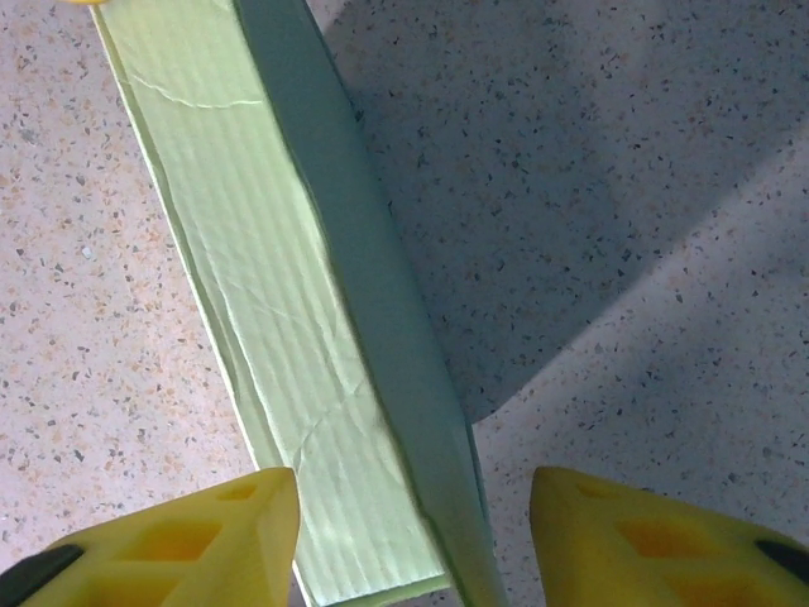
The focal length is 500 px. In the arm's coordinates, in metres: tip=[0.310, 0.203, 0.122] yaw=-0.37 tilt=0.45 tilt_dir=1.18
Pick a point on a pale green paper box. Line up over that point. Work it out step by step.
Pale green paper box: pixel (298, 271)
Where the gripper would land: (412, 475)
Offset right in the picture ≈ -0.024 m
Offset up in the picture ≈ 0.042 m
Picture right, in the arm's axes = (cos(yaw), sin(yaw)) = (cos(-0.37), sin(-0.37)) = (0.932, -0.362)
Picture up, in the arm's axes = (-sin(yaw), cos(yaw)) = (0.362, 0.932)
Move = offset right * picture right + offset up * picture up = -0.024 * (0.932, -0.362) + 0.042 * (0.362, 0.932) = (-0.007, 0.048) m
New position = tip + move = (0.310, 0.203) + (-0.007, 0.048) = (0.303, 0.251) m
Length of the move = sqrt((-0.007)^2 + 0.048^2) = 0.049 m
Lined up before the move (within 0.02 m)? 0.049 >= 0.02, so no
